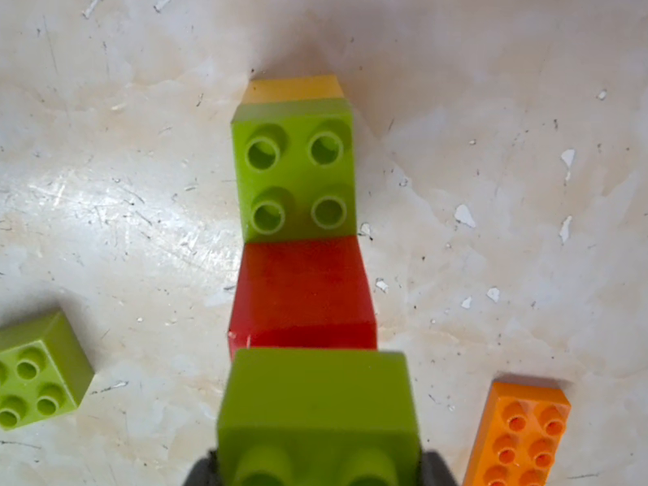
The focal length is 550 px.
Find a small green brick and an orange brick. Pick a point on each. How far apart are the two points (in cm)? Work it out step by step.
Small green brick: pixel (317, 419), depth ≈ 8.6 cm
Orange brick: pixel (512, 449), depth ≈ 23.3 cm
Offset in the image plane ≈ 11.2 cm
Depth offset = 23.3 − 8.6 = 14.7 cm
Distance = √(offset in the image plane² + depth offset²) = √(11.2² + 14.7²) = 18.5 cm
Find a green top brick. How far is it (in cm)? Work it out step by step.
Position in the image: (290, 138)
Edges: (236, 174), (353, 166)
Apparent span = √((353 − 236)² + (174 − 166)²) = 117 px
Physical span ≈ 3.1 cm
Depth = focal length × physical span ÷ apparent span = 550 × 3.1 ÷ 117 = 14.6 cm
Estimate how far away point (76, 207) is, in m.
0.208
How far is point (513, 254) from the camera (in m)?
0.219
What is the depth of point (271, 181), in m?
0.145
